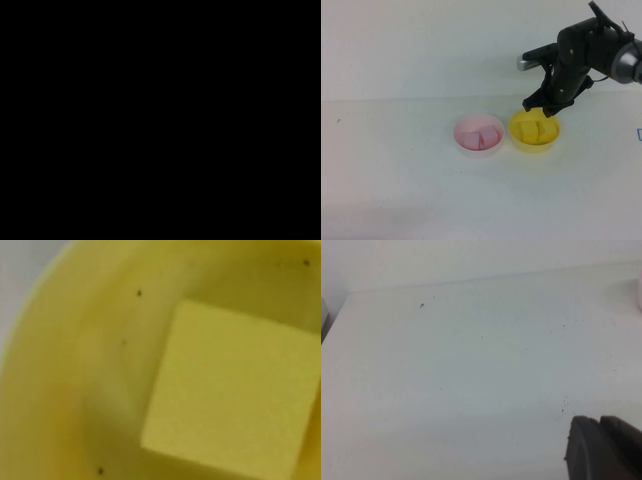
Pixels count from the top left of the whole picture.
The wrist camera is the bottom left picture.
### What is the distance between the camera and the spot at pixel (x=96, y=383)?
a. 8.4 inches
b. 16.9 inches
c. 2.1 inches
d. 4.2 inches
a.

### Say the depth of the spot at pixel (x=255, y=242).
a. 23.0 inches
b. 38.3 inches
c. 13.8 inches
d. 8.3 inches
d.

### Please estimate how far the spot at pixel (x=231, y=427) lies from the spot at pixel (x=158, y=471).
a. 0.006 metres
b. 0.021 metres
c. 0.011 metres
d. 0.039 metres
d.

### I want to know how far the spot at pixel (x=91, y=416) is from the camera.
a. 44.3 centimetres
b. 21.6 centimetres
b.

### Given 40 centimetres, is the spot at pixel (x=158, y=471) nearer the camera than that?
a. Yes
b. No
a.

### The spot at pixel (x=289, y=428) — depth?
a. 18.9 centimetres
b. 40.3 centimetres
a.

